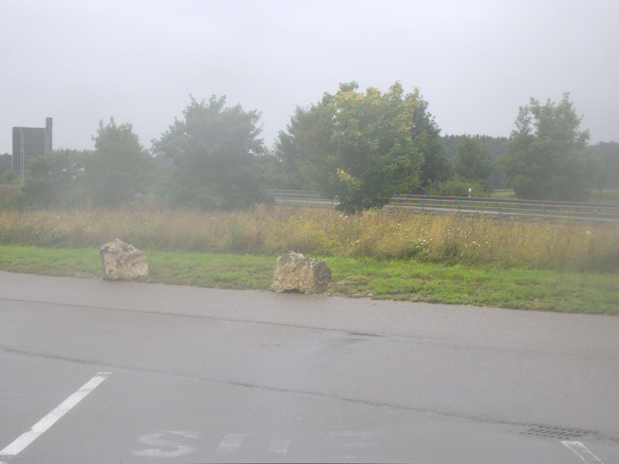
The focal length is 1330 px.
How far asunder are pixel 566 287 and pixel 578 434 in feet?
31.1

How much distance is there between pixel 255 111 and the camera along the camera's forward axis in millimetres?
76553

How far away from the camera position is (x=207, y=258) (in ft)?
80.4

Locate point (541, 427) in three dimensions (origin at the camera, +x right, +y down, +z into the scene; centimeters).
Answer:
(164, 138, 942)

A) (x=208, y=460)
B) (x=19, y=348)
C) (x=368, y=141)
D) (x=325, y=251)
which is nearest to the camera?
(x=208, y=460)

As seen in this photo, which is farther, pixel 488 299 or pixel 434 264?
pixel 434 264

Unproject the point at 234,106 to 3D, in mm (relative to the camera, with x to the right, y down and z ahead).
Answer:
(-4376, -7322, 77443)

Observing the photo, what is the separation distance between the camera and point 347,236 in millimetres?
27984

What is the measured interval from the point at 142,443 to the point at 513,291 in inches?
412

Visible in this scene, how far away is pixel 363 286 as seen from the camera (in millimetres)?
20037

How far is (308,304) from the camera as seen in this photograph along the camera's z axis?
18198 millimetres

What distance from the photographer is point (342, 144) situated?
186 feet

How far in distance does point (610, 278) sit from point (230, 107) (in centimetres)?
6001

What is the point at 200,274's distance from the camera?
22675mm

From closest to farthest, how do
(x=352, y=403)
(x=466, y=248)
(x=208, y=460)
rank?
(x=208, y=460), (x=352, y=403), (x=466, y=248)

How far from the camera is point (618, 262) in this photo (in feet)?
64.2

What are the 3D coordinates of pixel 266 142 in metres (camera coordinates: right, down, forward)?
(-2.46, -5.12, 76.53)

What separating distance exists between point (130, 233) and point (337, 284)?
9.10m

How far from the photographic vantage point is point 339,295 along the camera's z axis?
19.5 metres

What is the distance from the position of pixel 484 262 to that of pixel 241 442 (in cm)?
1283

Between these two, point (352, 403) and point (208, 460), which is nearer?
point (208, 460)

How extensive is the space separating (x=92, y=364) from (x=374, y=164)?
144ft
